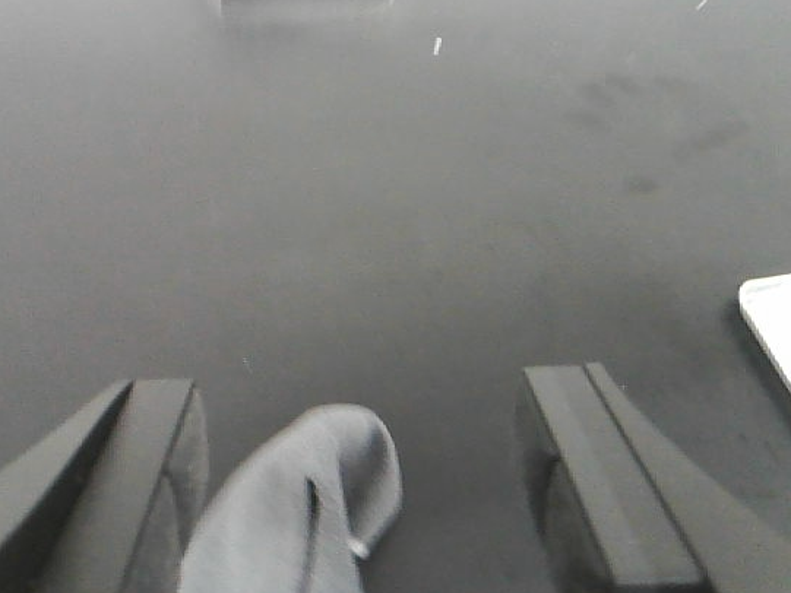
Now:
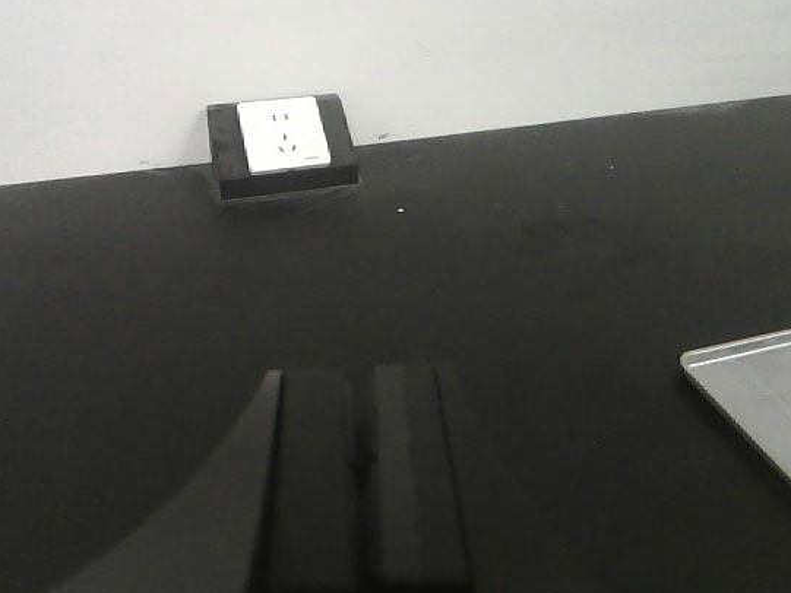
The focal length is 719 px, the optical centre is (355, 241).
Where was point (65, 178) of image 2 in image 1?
out of view
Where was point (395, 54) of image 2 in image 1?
out of view
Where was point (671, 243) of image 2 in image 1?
[756, 118]
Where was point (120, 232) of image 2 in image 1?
[99, 50]
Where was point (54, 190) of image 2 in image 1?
out of view
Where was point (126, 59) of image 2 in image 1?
out of view
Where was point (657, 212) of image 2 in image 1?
[745, 72]
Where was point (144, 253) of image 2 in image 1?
[126, 82]
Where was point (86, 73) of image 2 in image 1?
out of view
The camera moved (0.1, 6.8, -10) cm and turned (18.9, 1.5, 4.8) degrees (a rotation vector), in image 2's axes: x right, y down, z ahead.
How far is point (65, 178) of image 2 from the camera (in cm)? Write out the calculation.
In image 1: out of view, so can't triangulate
Depth ≈ 77.6 cm
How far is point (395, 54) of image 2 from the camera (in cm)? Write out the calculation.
In image 1: out of view, so can't triangulate
Depth ≈ 80.9 cm
